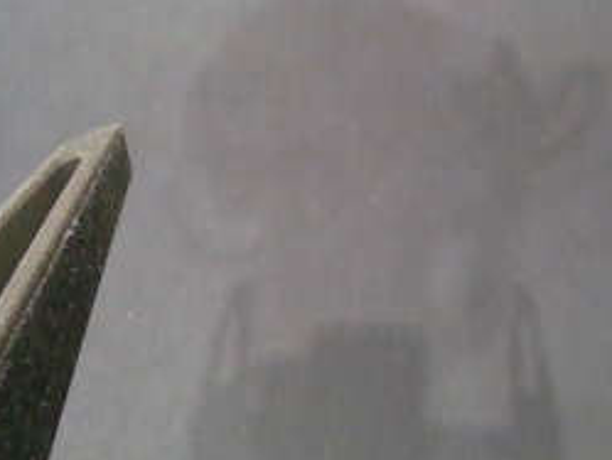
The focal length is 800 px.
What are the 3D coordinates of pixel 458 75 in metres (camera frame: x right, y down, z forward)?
(0.059, -0.060, 0.301)

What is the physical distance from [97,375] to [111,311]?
0.92 inches

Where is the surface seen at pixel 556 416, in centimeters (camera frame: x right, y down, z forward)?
(9.1, 6.8, 28.8)

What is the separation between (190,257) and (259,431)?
0.223 feet

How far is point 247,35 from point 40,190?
21.1cm

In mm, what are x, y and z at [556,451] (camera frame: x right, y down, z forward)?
(91, 80, 287)

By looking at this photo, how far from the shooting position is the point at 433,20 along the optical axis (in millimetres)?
304

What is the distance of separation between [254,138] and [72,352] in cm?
20.6

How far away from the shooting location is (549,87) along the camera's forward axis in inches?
11.77

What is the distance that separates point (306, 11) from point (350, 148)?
5.7 cm

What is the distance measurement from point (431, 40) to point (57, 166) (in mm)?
216

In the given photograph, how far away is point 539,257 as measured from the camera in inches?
11.56

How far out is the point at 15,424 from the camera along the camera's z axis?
0.086 m

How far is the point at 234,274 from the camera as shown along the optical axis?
0.299 meters

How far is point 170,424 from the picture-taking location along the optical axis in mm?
296

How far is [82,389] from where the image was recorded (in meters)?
0.299

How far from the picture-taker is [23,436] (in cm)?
8.8

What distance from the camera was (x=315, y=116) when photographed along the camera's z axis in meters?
0.303
